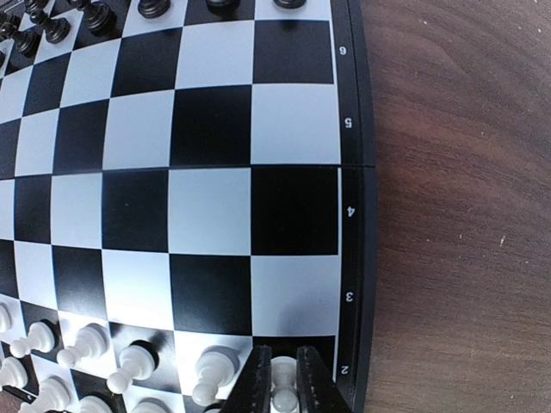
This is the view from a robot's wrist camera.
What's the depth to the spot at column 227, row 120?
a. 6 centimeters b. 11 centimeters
b. 11 centimeters
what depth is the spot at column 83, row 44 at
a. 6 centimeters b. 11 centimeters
b. 11 centimeters
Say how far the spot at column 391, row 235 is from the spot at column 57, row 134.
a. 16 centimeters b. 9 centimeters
a. 16 centimeters
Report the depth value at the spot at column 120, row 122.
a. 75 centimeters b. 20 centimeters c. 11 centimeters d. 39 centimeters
c. 11 centimeters
